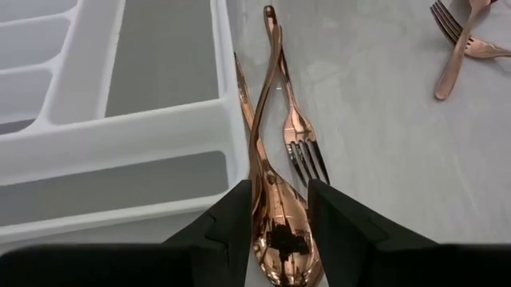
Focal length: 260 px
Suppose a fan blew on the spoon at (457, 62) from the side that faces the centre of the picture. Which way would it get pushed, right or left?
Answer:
right
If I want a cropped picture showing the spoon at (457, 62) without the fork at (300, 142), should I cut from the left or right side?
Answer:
left
